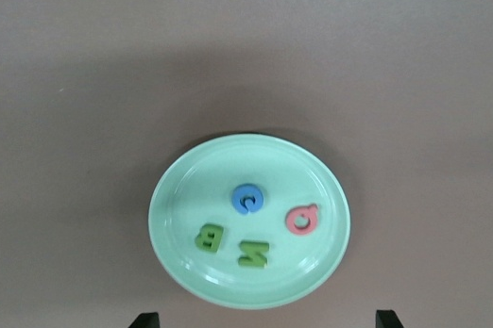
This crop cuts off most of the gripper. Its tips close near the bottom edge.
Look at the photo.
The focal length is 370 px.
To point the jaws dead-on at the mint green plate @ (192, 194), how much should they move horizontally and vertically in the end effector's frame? Go 3.5 in left and 1.0 in up.
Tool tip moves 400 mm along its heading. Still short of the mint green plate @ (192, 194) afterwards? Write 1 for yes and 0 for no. 0
